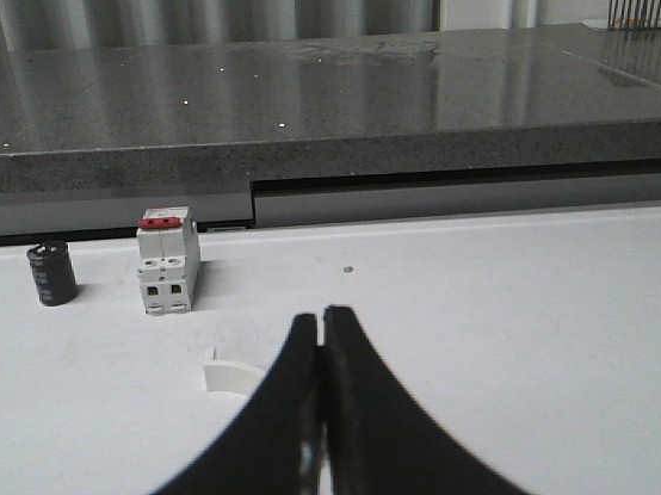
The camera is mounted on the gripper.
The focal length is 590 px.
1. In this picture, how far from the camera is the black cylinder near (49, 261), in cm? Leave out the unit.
47.0
